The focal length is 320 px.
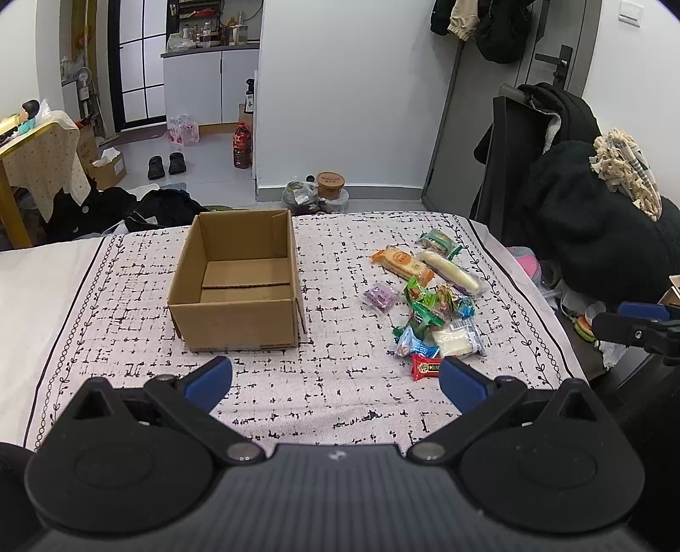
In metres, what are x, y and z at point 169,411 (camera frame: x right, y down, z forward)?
(-0.044, 0.034, 0.070)

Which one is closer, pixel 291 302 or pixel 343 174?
pixel 291 302

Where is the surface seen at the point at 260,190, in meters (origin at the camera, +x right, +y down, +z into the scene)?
(-0.387, -0.469, 1.530)

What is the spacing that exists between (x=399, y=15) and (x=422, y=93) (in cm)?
43.0

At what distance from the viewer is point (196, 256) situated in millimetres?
456

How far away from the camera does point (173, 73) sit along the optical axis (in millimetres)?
1839

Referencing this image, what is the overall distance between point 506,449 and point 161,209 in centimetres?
126.9

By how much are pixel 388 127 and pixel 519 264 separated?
46.16 inches

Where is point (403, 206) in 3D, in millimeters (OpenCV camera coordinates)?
(371, -422, 1681)

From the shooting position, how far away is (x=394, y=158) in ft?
5.127

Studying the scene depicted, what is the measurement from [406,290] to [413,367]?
13.5 centimetres

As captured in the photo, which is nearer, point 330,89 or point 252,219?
point 252,219

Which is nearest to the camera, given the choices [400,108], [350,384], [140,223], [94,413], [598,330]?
[94,413]

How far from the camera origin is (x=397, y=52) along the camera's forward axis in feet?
3.784

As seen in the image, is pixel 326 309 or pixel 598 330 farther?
pixel 326 309

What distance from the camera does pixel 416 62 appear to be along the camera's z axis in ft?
3.926

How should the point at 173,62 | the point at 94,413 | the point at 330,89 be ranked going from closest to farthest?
the point at 94,413 → the point at 330,89 → the point at 173,62

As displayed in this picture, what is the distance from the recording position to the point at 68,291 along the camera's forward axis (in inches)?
16.93

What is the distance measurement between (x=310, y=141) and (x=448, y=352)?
1.311m

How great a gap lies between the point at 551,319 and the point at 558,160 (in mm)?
319

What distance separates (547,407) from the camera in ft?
0.219

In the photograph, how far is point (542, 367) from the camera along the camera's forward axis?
1.298 feet

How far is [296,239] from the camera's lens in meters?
0.581
